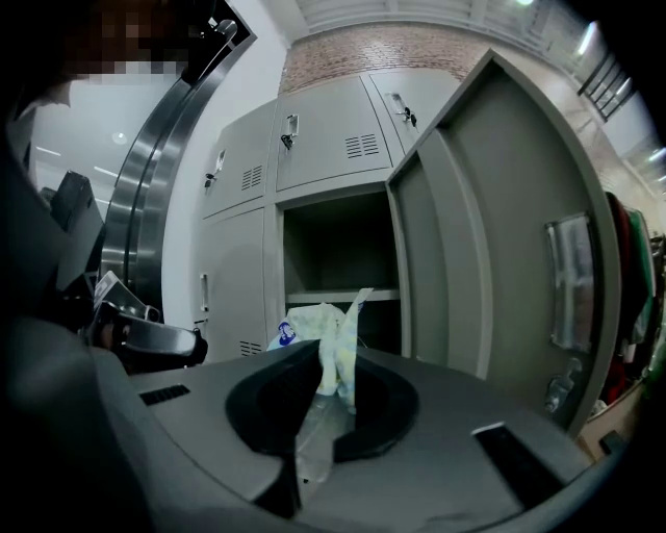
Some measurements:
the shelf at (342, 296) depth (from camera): 33 cm
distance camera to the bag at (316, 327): 13 cm
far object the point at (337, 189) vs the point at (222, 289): The point at (222, 289)
